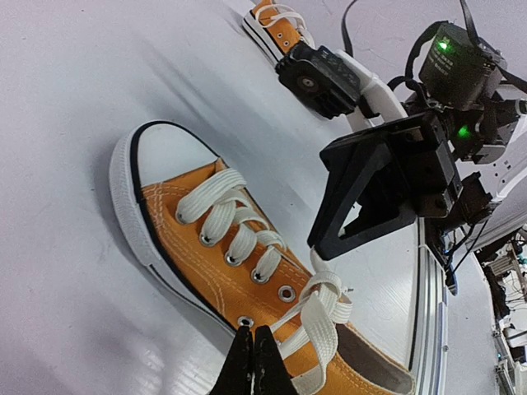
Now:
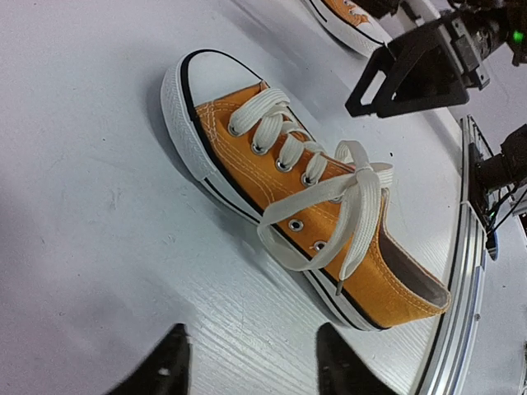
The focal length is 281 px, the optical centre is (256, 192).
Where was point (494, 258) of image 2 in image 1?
[454, 294]
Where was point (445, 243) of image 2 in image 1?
[408, 285]
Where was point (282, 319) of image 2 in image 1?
hidden
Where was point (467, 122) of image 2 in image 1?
hidden
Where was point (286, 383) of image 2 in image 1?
out of view
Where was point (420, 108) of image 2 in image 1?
moved
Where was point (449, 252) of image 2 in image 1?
[411, 292]
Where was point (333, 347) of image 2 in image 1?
on the gripper
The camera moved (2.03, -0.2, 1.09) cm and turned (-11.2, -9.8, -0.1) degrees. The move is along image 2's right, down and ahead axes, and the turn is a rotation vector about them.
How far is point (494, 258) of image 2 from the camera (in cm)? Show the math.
In image 1: (454, 294)
Lens distortion: too large to triangulate
Estimated depth: about 36.8 cm
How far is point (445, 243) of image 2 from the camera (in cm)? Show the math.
In image 1: (408, 285)
Lens distortion: too large to triangulate
Estimated depth: about 31.1 cm
